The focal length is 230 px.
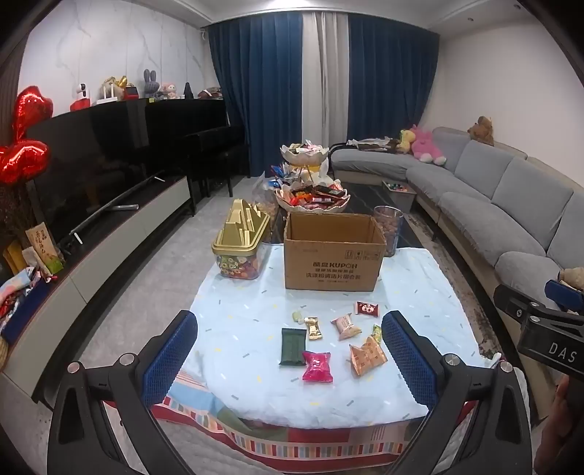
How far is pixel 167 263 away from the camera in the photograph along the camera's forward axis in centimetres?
133.8

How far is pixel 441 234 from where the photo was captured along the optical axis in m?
1.474

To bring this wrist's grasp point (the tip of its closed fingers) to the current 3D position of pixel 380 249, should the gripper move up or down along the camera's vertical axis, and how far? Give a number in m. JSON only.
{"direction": "up", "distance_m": 0.032}

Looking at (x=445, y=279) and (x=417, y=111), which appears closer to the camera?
(x=445, y=279)

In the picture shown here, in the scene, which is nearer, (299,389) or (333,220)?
(299,389)

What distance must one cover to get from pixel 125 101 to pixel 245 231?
1.548 m

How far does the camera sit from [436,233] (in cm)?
147.0

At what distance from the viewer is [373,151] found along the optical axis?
2076mm

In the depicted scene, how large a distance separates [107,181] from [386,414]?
5.896 feet

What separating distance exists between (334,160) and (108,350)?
231.3 centimetres

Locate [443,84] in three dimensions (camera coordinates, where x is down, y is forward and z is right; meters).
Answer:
(-2.201, 1.859, 2.076)

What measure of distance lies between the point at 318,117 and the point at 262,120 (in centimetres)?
70.2

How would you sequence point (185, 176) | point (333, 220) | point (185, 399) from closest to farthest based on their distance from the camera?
point (185, 399) → point (333, 220) → point (185, 176)

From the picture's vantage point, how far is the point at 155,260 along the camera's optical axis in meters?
1.364

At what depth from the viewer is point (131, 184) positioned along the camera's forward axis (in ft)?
4.500

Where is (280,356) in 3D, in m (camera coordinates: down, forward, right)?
(0.216, 0.414, -0.018)

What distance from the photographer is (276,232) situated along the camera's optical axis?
0.818 m

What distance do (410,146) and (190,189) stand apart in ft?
8.197

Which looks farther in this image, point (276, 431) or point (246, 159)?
point (246, 159)

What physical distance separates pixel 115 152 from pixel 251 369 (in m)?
1.635

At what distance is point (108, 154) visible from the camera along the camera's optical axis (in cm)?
105.4

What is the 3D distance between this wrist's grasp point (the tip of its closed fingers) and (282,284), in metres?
0.464

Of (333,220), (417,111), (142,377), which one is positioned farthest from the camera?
(417,111)

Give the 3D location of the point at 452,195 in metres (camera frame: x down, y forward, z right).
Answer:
(-0.352, 1.180, 1.087)

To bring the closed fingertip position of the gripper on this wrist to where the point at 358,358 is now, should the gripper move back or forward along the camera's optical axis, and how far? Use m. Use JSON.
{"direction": "forward", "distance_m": 0.239}

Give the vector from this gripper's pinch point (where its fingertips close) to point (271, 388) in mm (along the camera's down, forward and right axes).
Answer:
(222, 222, -34)

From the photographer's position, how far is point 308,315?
0.500 m
